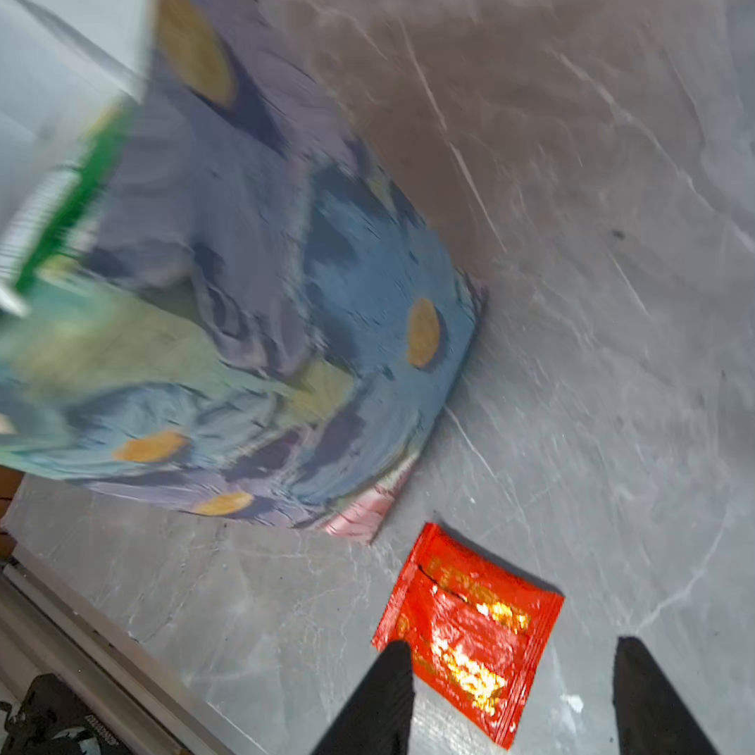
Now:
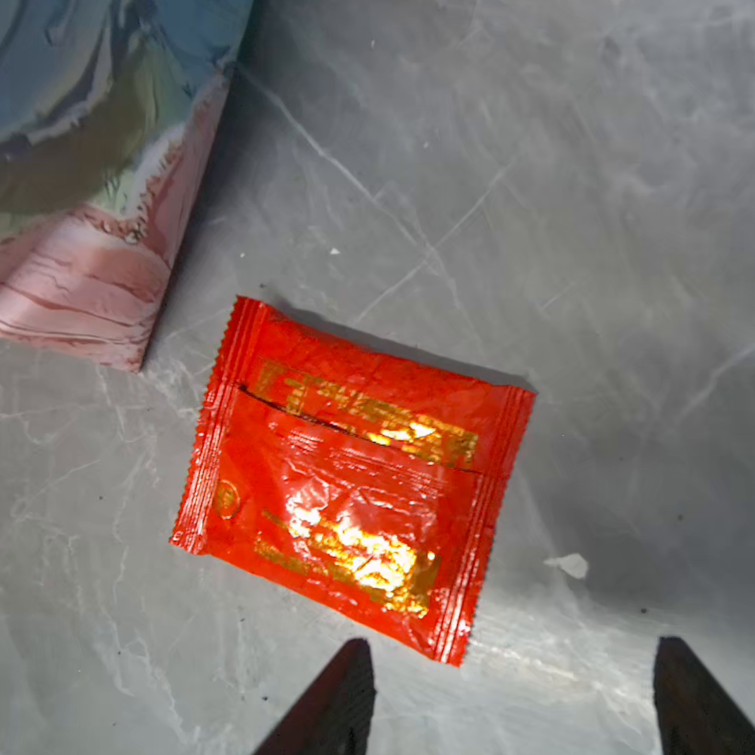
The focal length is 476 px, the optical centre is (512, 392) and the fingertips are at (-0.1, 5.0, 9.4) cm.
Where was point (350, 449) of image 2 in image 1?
[467, 611]
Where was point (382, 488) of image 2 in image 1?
[480, 636]
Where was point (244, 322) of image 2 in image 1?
[425, 534]
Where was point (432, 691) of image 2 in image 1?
out of view
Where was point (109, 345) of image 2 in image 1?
[363, 535]
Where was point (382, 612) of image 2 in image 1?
[471, 707]
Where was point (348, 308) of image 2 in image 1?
[475, 531]
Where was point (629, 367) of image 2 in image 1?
[615, 593]
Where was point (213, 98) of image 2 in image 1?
[429, 429]
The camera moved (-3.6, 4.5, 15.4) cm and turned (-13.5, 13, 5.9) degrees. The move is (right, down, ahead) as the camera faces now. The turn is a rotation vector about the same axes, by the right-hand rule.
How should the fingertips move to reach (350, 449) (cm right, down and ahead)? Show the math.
In image 1: (467, 611)
Lens distortion: small, but non-square pixels can throw off triangulation
Depth ≈ 14.8 cm
Right of the camera = (x - centre x) × depth / focal length = (350 - 512) × 14.8 / 476 = -5.0 cm
Down from the camera = (y - centre y) × depth / focal length = (449 - 392) × 14.8 / 476 = 1.8 cm
Offset = (right, down, depth) - fingertips = (-5.0, 1.8, 14.8) - (-0.1, 5.0, 9.4) = (-4.9, -3.2, 5.4) cm
Between the fingers? no
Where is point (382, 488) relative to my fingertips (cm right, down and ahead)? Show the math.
In image 1: (480, 636)
Lens distortion: small, but non-square pixels can throw off triangulation
Depth ≈ 14.8 cm
Right of the camera ≈ -4.0 cm
Down from the camera ≈ 2.8 cm
Offset = (right, down, depth) - fingertips = (-4.0, 2.8, 14.8) - (-0.1, 5.0, 9.4) = (-3.9, -2.2, 5.4) cm
Between the fingers? no
